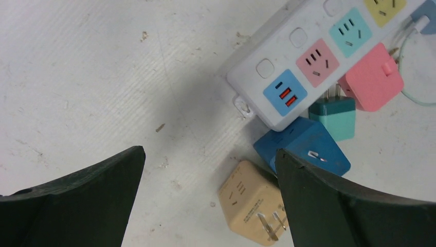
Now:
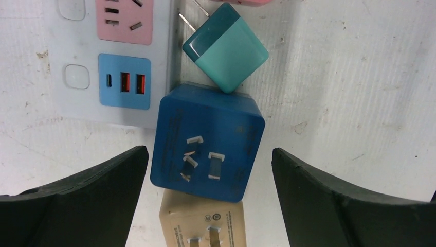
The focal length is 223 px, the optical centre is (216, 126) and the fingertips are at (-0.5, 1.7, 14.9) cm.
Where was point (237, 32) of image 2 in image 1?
[348, 116]
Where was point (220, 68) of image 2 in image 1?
[330, 127]
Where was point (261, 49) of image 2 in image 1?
[351, 132]
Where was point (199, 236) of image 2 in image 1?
[264, 213]
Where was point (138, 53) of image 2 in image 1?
[305, 86]
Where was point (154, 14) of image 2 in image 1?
[328, 77]
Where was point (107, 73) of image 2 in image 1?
[281, 81]
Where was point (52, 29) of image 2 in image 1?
[279, 38]
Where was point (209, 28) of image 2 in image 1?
[338, 105]
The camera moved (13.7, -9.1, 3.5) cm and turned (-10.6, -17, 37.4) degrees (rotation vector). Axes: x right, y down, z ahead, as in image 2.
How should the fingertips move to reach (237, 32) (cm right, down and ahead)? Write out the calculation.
Match in image 1: (348, 116)
Lens distortion: small
Without the rotation = (348, 116) rotated by (10.6, 17, -37.4) degrees = (405, -64)
Parallax in x = 405 - 237 = 168 px
Pixels from centre = 405 - 216 = 189 px
Depth = (focal length * move right - pixels from centre * move ahead) / parallax = (223 * 13.7 - 189 * 3.5) / 168 = (3055.1 - 661.5) / 168 = 2393.6 / 168 = 14.2 cm
Right of the camera = (x - centre x) * depth / focal length = (237 - 216) * 14.2 / 223 = 1.3 cm
Down from the camera = (y - centre y) * depth / focal length = (32 - 126) * 14.2 / 223 = -6.0 cm
Offset = (right, down, depth) - fingertips = (1.3, -6.0, 14.2) - (-0.5, 1.7, 14.9) = (1.8, -7.7, -0.7) cm
Between the fingers? no
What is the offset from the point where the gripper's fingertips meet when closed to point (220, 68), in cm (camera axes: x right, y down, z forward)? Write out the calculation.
Match in image 1: (330, 127)
Lens distortion: small
Without the rotation = (330, 127) rotated by (10.6, 17, -37.4) degrees = (389, -32)
Parallax in x = 389 - 220 = 169 px
Pixels from centre = 389 - 216 = 173 px
Depth = (focal length * move right - pixels from centre * move ahead) / parallax = (223 * 13.7 - 173 * 3.5) / 169 = (3055.1 - 605.5) / 169 = 2449.6 / 169 = 14.5 cm
Right of the camera = (x - centre x) * depth / focal length = (220 - 216) * 14.5 / 223 = 0.3 cm
Down from the camera = (y - centre y) * depth / focal length = (68 - 126) * 14.5 / 223 = -3.8 cm
Offset = (right, down, depth) - fingertips = (0.3, -3.8, 14.5) - (-0.5, 1.7, 14.9) = (0.8, -5.5, -0.4) cm
Between the fingers? no
